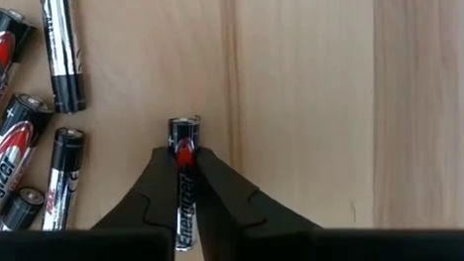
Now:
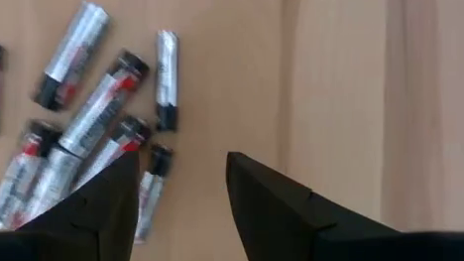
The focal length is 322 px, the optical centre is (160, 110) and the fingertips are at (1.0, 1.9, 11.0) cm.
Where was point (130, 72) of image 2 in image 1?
[4, 40]
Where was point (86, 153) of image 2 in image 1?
out of view
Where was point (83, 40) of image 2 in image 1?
out of view
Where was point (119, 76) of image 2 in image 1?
out of view
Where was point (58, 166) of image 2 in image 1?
out of view
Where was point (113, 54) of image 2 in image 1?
out of view
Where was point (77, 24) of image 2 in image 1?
out of view
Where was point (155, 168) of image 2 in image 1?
[59, 162]
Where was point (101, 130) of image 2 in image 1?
out of view
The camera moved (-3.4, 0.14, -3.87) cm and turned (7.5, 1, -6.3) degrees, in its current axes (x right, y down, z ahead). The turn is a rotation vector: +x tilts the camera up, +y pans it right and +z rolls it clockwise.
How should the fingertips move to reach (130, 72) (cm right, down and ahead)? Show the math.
Match in image 1: (4, 40)
Lens distortion: small
With the camera's turn undone = (4, 40) rotated by (-7.5, -1, 6.3) degrees = (7, 66)
Disparity in x = 7 - 130 = -123 px
Pixels from centre = 7 - 160 = -153 px
Depth = (focal length × move right - pixels from centre × move ahead) / disparity = (322 × (-3.4) - (-153) × (-3.87)) / (-123) = (-1094.8 - 592.11) / (-123) = -1686.91 / (-123) = 13.7 cm
Right of the camera = (x - centre x) × depth / focal length = (130 - 160) × 13.7 / 322 = -1.3 cm
Down from the camera = (y - centre y) × depth / focal length = (72 - 110) × 13.7 / 322 = -1.6 cm
From the fingertips = (right, down, depth) - fingertips = (-1.3, -1.6, 13.7) - (1.0, 1.9, 11.0) = (-2.3, -3.5, 2.7) cm
Is that point where the fingertips would close? no
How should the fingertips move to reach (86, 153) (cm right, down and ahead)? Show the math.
Match in image 1: out of view, so can't triangulate
Estimated depth ≈ 13.9 cm
Right of the camera = (x - centre x) × depth / focal length = (86 - 160) × 13.9 / 322 = -3.2 cm
Down from the camera = (y - centre y) × depth / focal length = (153 - 110) × 13.9 / 322 = 1.9 cm
From the fingertips = (right, down, depth) - fingertips = (-3.2, 1.9, 13.9) - (1.0, 1.9, 11.0) = (-4.2, 0.0, 2.9) cm
Is that point where the fingertips would close? no
